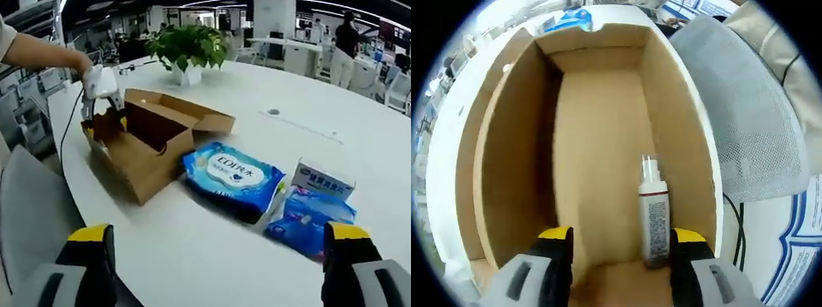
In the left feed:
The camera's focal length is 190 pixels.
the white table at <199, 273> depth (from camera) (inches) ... 9.1
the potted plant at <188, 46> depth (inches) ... 26.9
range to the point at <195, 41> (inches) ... 26.6
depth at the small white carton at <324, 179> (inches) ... 10.9
